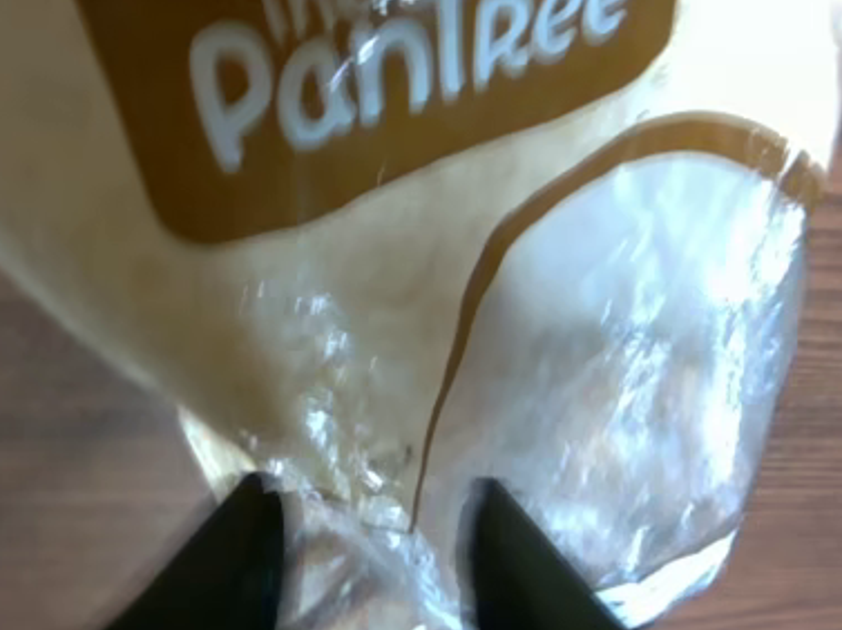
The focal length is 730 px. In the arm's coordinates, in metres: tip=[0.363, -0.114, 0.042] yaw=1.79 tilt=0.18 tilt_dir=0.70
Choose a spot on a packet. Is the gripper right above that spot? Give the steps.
Packet: at (365, 117)
Where the gripper would land: (347, 320)
Error right in the picture ≈ 0.003 m
Error up in the picture ≈ 0.036 m
Picture right, in the arm's axes = (cos(yaw), sin(yaw)) = (cos(1.79), sin(1.79)) = (-0.217, 0.976)
Picture up, in the arm's axes = (-sin(yaw), cos(yaw)) = (-0.976, -0.217)
Move = error right × picture right + error up × picture up = 0.003 × (-0.217, 0.976) + 0.036 × (-0.976, -0.217) = (-0.036, -0.005) m
New position = tip + move = (0.363, -0.114) + (-0.036, -0.005) = (0.327, -0.119) m
Length of the move = √((-0.036)² + (-0.005)²) = 0.036 m
Lined up (within 0.02 m)? 0.036 ≥ 0.02, so no
